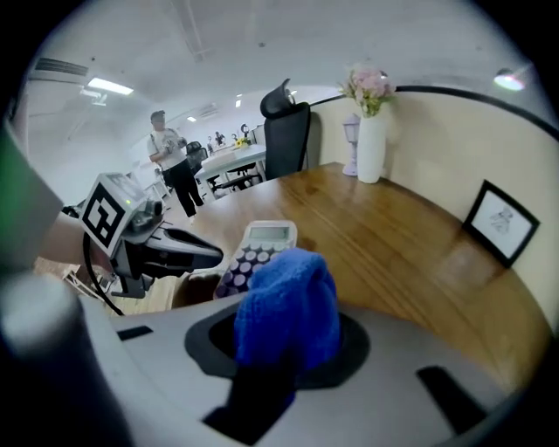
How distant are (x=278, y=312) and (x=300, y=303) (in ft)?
0.04

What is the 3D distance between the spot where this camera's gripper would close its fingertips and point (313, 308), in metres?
0.04

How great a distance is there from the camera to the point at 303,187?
0.39 m

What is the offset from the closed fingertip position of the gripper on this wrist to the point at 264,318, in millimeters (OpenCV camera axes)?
(-2, -5, -47)

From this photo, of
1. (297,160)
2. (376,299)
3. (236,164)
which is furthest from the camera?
(236,164)

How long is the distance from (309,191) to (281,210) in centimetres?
11.0

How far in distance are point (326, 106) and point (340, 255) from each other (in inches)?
24.27

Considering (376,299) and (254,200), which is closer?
(376,299)

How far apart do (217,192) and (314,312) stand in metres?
3.19

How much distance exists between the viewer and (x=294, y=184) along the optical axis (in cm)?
41.6

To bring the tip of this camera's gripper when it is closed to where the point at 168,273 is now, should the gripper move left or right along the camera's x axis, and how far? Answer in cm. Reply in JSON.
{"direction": "left", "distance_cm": 15.7}

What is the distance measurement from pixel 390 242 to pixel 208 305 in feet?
0.83

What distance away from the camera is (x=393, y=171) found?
0.31m

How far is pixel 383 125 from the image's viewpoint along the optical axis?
0.747 feet

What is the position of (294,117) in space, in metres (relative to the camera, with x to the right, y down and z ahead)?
(0.068, -0.530, 0.541)

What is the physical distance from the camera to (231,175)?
2.65 meters

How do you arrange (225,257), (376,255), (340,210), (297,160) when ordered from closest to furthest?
(376,255) < (225,257) < (340,210) < (297,160)

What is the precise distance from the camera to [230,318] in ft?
0.21

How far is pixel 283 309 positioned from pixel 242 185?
106.7 cm

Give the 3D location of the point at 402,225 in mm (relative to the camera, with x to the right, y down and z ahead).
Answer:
(229, 1, 198)

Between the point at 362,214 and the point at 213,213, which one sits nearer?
the point at 362,214

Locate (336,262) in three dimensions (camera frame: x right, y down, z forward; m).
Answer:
(0.082, 0.055, 0.181)

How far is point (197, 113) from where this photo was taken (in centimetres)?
277.4

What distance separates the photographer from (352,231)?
0.22 meters

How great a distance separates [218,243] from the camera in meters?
0.27

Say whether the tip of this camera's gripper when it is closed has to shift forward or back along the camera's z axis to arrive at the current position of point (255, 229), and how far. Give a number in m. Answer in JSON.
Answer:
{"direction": "forward", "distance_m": 0.125}

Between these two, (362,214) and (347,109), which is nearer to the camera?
(362,214)
